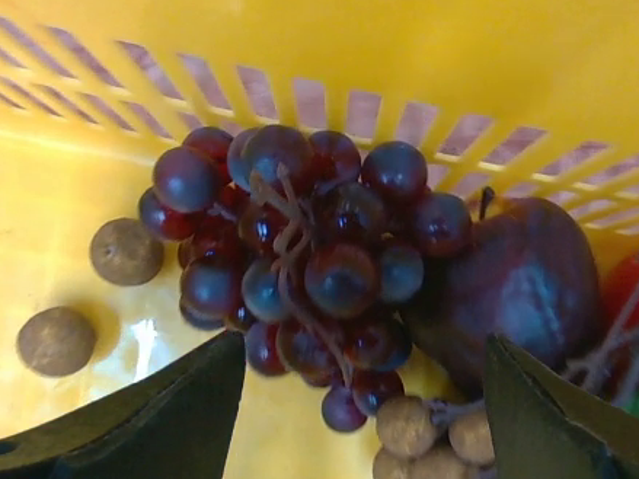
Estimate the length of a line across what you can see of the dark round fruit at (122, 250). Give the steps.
Actual size ~ 2.7 cm
Opposite edges: (100, 228), (150, 279)
Size in pixels = sqrt((150 - 100)**2 + (279 - 228)**2) = 71 px
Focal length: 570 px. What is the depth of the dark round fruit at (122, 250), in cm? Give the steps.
Distance from the camera = focal length * actual size / size in pixels = 570 * 2.7 / 71 = 21.7 cm
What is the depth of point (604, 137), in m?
0.145
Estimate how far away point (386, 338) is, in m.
0.183
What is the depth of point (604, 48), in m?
0.106
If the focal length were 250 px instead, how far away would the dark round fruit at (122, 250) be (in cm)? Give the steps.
Distance from the camera = focal length * actual size / size in pixels = 250 * 2.7 / 71 = 9.5 cm
